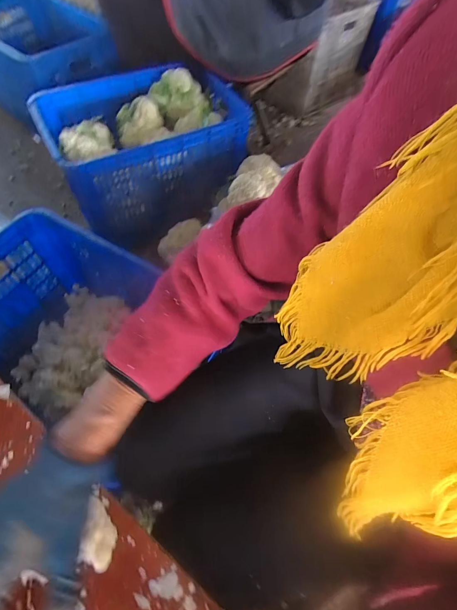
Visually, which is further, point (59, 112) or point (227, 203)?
point (59, 112)

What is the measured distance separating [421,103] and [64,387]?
26.17 inches

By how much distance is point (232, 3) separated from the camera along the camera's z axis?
0.78m

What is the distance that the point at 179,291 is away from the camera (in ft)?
1.02

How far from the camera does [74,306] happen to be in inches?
31.16

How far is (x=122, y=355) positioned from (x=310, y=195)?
20.7cm

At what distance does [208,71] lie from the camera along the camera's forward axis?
3.005 feet

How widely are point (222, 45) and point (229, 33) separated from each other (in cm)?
3.1

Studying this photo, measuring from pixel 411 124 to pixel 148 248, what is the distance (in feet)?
2.96

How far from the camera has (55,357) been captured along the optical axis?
634 mm

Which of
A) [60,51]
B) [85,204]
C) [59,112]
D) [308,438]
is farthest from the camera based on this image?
[60,51]

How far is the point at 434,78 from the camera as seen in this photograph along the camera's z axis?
6.30 inches

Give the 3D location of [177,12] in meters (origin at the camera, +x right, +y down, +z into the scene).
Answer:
(-0.122, -0.652, 0.804)

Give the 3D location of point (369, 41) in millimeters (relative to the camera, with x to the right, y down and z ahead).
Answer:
(546, -990, 1363)

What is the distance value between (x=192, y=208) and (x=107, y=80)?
0.37 meters

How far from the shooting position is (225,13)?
2.609 ft

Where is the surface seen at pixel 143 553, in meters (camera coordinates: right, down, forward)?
(-0.084, 0.246, 0.253)

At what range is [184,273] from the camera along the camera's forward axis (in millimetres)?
315

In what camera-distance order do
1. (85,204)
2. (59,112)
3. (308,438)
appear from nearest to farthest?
(308,438)
(85,204)
(59,112)

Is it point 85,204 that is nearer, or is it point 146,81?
point 85,204

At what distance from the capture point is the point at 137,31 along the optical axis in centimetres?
97.4

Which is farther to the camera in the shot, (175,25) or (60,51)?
(60,51)

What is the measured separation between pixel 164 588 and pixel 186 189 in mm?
918
